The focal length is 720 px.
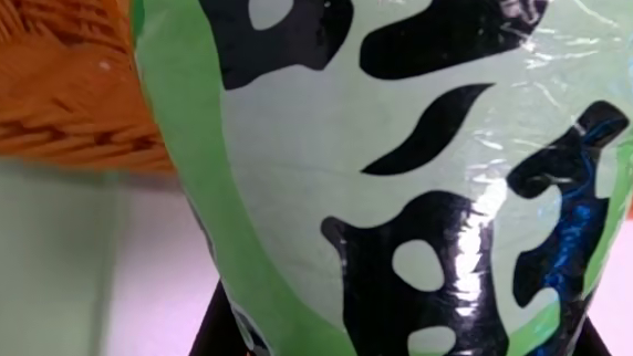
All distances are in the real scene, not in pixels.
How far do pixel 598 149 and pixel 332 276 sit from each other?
2.4cm

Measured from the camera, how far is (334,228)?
58mm

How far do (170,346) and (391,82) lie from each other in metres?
0.252

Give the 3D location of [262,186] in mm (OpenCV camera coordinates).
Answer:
(-4, 1, 59)

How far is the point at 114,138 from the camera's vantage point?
0.661ft

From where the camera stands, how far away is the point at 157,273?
0.936 ft

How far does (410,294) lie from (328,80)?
0.019 metres

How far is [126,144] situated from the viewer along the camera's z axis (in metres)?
0.203

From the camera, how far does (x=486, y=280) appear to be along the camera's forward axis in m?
0.058

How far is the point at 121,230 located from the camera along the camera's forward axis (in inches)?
11.07

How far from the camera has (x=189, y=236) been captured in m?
0.289

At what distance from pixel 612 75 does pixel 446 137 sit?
1.4 centimetres

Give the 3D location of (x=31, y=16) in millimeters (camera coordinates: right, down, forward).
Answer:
(-107, -61, 270)

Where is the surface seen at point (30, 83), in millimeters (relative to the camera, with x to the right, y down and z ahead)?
(-85, -28, 215)

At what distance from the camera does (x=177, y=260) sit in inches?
11.31

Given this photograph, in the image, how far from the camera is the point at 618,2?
0.176 ft

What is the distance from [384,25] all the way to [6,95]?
17.6 centimetres
